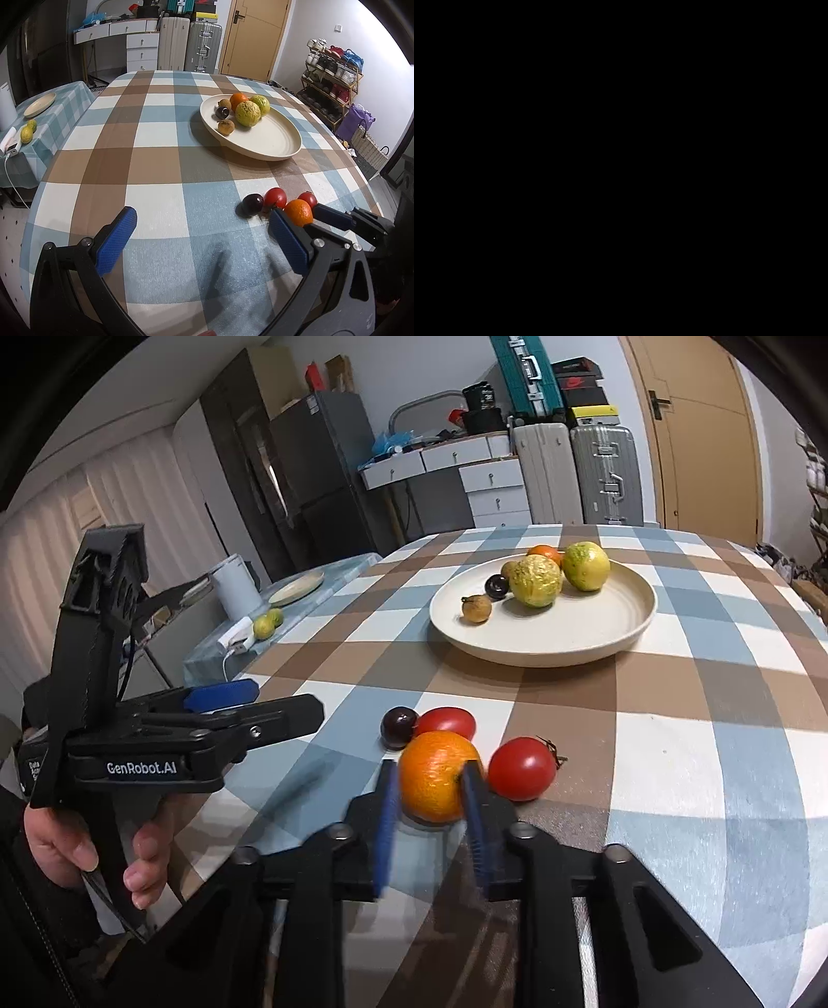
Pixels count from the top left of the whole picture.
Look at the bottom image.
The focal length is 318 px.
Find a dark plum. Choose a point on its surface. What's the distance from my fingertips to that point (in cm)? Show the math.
Where the fingertips would meet: pixel (430, 779), depth ~ 12.9 cm
Dark plum: pixel (398, 726), depth ~ 19.4 cm
Forward = object depth - fingertip depth = 19.4 - 12.9 = 6.5 cm
Right of the fingertips ~ -1.9 cm
Down from the fingertips ~ -1.5 cm
Distance = sqrt(forward**2 + right**2 + down**2) = sqrt(6.5**2 + (-1.9)**2 + (-1.5)**2) = 6.9 cm
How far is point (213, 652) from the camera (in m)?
0.872
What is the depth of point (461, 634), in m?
0.283
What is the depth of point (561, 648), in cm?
24.0
